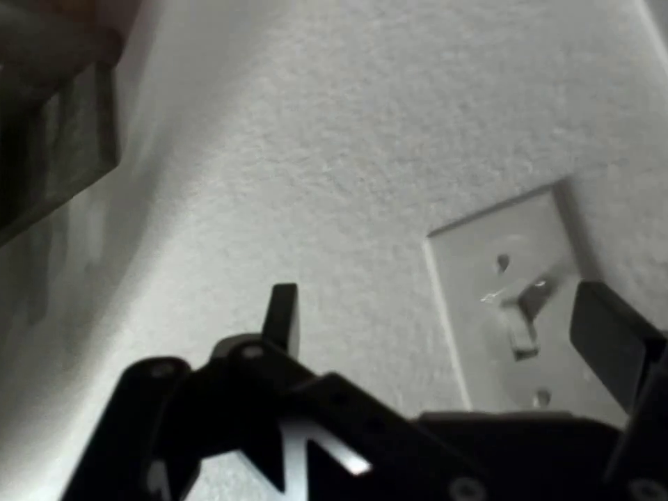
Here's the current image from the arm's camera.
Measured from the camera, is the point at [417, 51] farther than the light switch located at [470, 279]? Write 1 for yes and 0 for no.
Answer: 1
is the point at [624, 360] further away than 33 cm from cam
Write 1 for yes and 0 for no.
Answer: 0
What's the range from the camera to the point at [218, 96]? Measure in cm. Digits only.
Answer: 39.0
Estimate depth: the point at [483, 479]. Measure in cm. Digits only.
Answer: 7.1
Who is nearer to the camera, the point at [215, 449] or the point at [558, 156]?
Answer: point at [215, 449]
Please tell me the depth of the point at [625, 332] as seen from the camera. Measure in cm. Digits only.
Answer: 13.0
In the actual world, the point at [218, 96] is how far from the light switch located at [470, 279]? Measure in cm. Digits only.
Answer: 24.7
